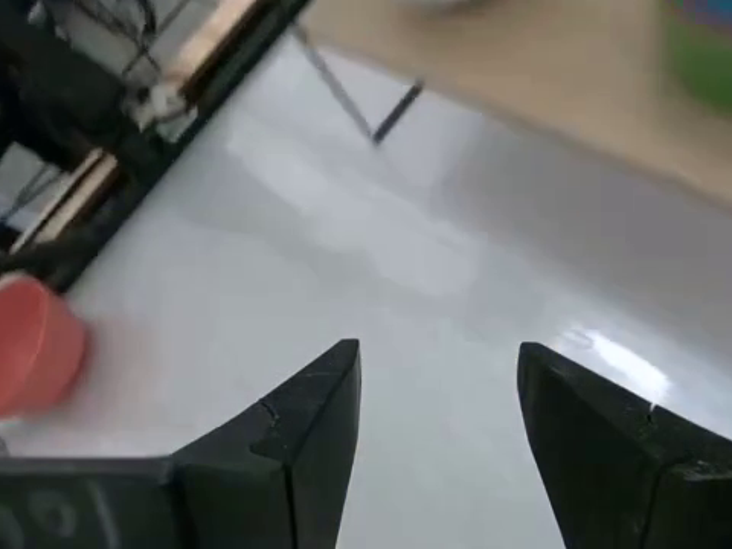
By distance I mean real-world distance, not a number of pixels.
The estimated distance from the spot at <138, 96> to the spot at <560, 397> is seventy-six centimetres.
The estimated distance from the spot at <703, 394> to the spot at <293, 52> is sixty-five centimetres.
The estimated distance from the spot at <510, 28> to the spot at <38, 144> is one hundred ten centimetres.
